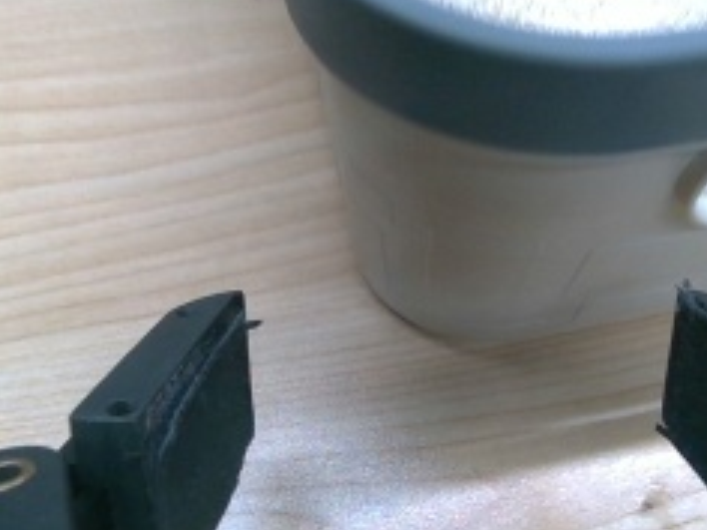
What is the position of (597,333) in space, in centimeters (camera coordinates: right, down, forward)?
(5.9, 1.7, 15.3)

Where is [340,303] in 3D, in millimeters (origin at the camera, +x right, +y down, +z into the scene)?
(-3, 10, 160)

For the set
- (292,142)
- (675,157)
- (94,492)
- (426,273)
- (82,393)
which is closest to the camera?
(94,492)

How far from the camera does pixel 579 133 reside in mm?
76

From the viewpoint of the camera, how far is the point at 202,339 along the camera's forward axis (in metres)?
0.085

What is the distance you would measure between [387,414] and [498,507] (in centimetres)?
3.1

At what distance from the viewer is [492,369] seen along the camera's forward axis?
150 mm

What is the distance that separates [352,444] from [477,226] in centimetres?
6.3

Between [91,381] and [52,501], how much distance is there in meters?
0.096

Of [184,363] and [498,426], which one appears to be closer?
[184,363]

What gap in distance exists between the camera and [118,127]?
190mm

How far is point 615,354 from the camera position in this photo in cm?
15.0

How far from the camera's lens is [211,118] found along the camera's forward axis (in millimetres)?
191

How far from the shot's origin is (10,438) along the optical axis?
14.4cm

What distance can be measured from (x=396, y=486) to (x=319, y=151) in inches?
3.71

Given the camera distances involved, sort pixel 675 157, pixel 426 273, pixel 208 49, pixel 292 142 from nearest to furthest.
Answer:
1. pixel 675 157
2. pixel 426 273
3. pixel 292 142
4. pixel 208 49

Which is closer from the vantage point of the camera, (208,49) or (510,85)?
(510,85)

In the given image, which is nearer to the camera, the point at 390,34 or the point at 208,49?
the point at 390,34

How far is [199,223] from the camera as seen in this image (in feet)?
0.567

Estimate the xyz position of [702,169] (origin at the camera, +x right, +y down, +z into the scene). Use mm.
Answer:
(52, -14, 94)

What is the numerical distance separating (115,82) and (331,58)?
0.135 m

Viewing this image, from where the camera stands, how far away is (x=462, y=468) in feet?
0.454

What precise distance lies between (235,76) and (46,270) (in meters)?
0.079
